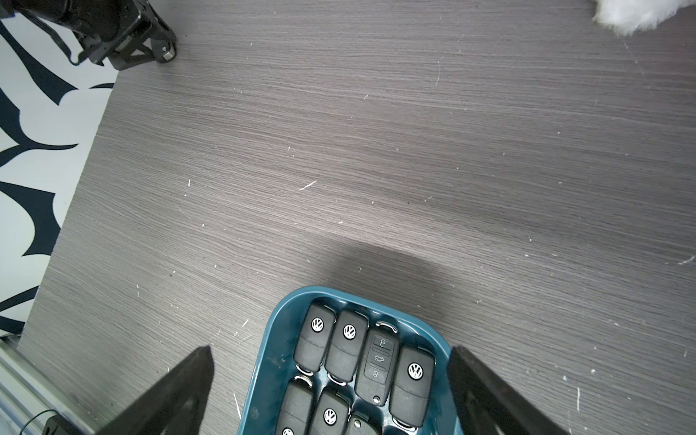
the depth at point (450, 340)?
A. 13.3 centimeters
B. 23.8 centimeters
B
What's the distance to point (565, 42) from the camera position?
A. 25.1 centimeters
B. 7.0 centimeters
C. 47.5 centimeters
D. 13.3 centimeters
A
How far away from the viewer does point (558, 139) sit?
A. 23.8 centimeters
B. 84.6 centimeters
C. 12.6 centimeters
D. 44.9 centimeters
A
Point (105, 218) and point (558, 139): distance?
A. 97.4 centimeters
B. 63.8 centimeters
B
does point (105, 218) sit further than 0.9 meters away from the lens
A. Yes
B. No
B
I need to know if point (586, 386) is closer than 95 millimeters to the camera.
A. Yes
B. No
B
